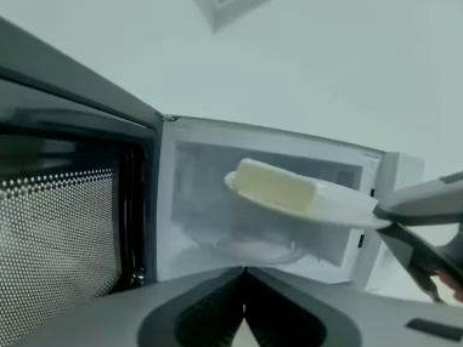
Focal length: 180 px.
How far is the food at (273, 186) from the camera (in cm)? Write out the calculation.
True size ≈ 2.3 cm
Edges: (268, 203), (280, 168)
Size in the image = √((280 - 268)² + (203 - 168)²) = 37 px
Distance from the camera = focal length × true size / size in the image = 180 × 2.3 / 37 = 11.2 cm
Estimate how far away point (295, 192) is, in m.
0.111
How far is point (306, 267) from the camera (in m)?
0.271
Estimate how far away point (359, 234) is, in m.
0.266
